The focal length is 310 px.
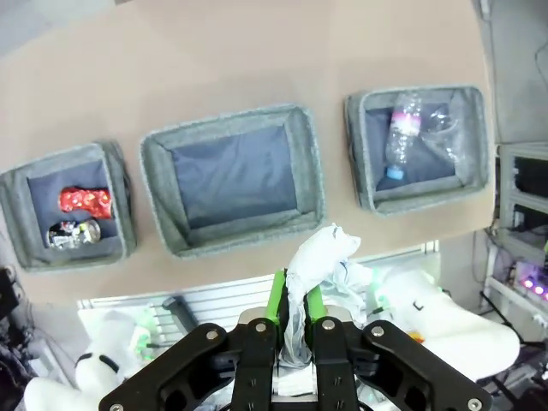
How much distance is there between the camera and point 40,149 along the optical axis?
20.12 inches

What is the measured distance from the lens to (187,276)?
60.8cm

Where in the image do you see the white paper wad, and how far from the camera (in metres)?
(321, 257), 0.128 metres

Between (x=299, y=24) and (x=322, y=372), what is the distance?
58.5 centimetres

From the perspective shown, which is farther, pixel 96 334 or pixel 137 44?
pixel 96 334

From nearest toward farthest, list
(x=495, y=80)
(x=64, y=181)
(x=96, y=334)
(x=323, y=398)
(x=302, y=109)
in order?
(x=323, y=398) → (x=302, y=109) → (x=64, y=181) → (x=96, y=334) → (x=495, y=80)

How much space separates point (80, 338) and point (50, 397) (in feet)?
4.898

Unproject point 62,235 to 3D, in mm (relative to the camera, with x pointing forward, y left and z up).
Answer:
(517, 429, -51)

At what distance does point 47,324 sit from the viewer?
1.532 metres

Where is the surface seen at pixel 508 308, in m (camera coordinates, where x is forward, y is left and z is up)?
(1.563, -1.511, -0.648)

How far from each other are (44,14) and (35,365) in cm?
226.8

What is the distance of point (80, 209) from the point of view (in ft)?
1.668

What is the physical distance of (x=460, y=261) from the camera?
5.494 feet

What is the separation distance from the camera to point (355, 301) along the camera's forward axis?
0.452 feet

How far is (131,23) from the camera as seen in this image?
1.566 ft

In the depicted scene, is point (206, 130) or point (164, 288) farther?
point (164, 288)

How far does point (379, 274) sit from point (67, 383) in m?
2.241

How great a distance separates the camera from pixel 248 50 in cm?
51.7
